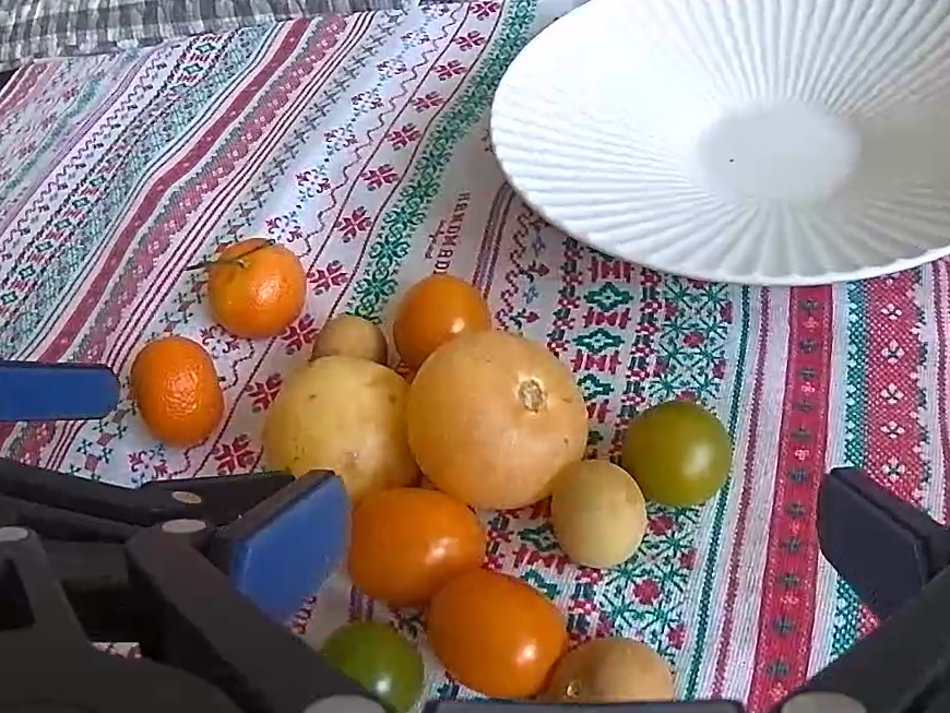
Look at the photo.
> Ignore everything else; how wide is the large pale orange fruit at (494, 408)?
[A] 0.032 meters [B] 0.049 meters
[B] 0.049 meters
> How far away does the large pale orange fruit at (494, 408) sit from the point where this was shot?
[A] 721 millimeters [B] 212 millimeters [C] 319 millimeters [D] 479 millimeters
[B] 212 millimeters
